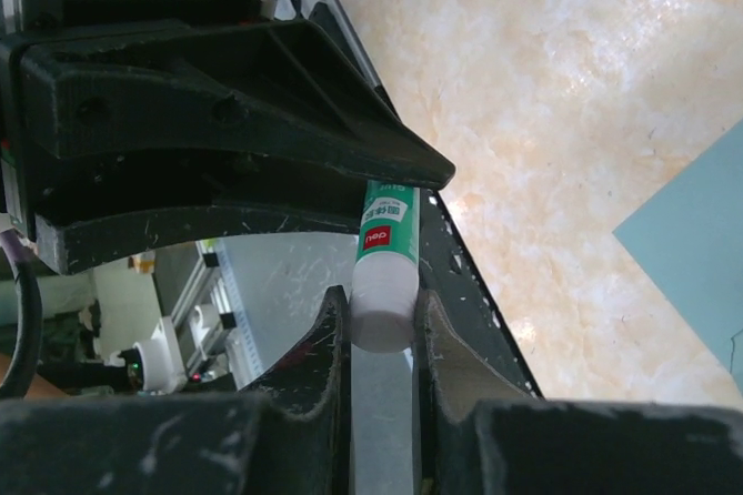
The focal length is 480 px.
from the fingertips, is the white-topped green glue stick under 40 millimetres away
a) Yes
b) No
a) Yes

